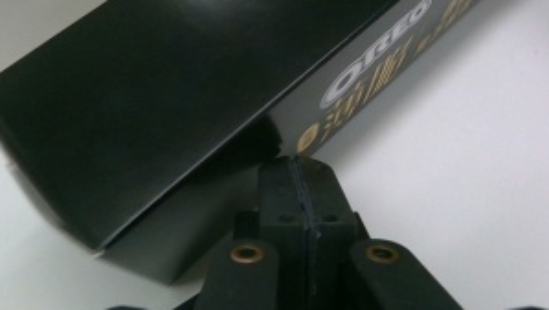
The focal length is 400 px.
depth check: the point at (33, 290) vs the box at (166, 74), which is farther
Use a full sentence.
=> As for the point at (33, 290) and the box at (166, 74), the farther away is the point at (33, 290).
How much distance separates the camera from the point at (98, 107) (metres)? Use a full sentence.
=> The camera sees the point at (98, 107) at a depth of 0.086 m.
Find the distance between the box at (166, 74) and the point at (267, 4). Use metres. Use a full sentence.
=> The box at (166, 74) and the point at (267, 4) are 0.028 m apart.
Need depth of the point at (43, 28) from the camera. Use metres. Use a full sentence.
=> The photo places the point at (43, 28) at a depth of 0.132 m.
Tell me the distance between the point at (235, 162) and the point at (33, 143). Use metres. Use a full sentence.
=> The vector from the point at (235, 162) to the point at (33, 143) has a length of 0.043 m.
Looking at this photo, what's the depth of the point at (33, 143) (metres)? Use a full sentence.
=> The distance between the lens and the point at (33, 143) is 0.082 m.
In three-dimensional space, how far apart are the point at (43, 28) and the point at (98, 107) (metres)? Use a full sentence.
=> The Euclidean distance from the point at (43, 28) to the point at (98, 107) measures 0.070 m.
